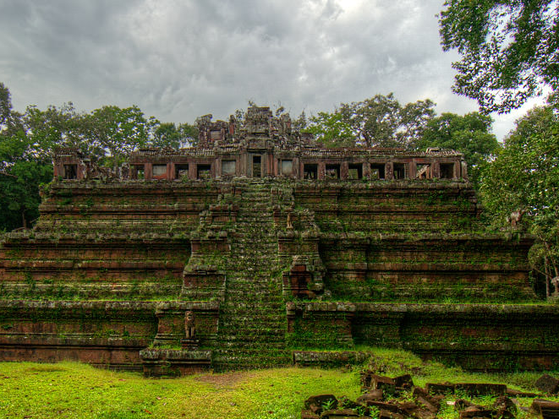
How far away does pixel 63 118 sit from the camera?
3877cm

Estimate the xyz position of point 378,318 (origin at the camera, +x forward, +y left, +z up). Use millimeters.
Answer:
(10681, -2539, -2885)

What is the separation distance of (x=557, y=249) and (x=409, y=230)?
54.1 ft

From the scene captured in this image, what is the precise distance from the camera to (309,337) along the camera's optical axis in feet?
32.5

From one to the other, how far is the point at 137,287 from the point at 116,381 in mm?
5065

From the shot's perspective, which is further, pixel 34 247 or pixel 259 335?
pixel 34 247

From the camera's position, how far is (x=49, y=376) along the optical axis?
301 inches

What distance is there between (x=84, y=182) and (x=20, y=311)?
24.7 feet

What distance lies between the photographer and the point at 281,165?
1030 inches

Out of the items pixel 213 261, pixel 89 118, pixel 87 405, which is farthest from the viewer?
pixel 89 118

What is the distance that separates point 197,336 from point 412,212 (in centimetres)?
1038

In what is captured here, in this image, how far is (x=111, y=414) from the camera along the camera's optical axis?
5308 mm

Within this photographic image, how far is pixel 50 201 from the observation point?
1653 centimetres

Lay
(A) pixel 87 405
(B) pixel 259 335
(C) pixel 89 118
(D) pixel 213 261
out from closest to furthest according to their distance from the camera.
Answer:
(A) pixel 87 405, (B) pixel 259 335, (D) pixel 213 261, (C) pixel 89 118

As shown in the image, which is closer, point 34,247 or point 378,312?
point 378,312

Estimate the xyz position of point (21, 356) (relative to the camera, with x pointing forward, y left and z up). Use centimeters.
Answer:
(1042, 700, -400)

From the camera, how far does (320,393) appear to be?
6.59 m

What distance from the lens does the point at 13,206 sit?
31299mm

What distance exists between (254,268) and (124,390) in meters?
6.20

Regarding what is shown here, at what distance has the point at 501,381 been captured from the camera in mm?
9085

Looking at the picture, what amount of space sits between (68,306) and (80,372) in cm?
261

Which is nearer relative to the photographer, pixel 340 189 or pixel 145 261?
pixel 145 261

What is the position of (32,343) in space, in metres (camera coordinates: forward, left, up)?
(10.43, 6.67, -3.62)
